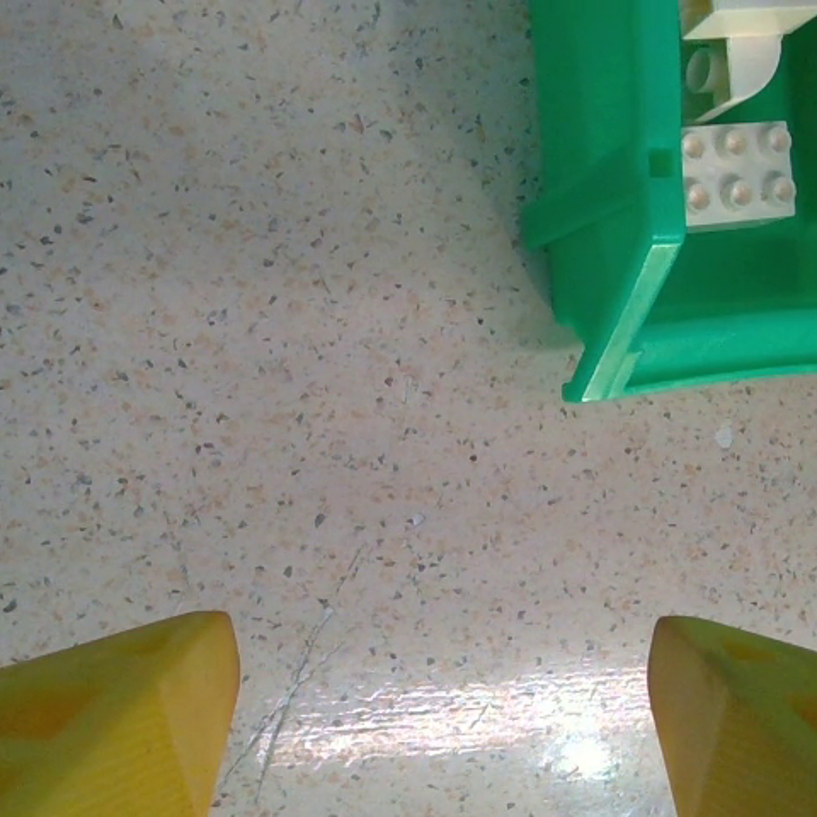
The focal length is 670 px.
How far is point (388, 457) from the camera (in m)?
0.216
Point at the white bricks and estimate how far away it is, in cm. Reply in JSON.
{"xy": [739, 171], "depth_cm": 21.5}
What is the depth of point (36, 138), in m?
0.187
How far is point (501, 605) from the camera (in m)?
0.227
